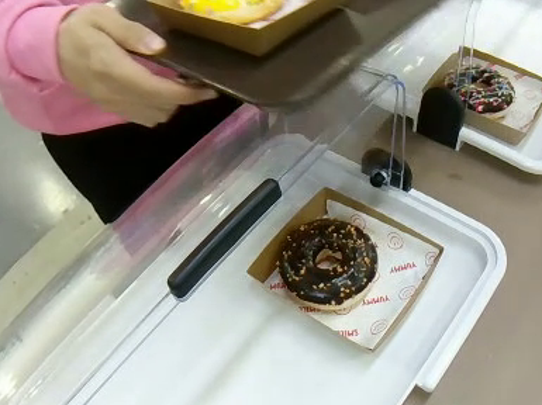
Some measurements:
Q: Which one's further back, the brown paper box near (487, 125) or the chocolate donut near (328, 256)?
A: brown paper box
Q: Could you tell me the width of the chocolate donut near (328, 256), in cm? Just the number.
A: 9.1
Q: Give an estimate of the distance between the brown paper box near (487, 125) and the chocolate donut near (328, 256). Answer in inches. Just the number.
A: 10.6
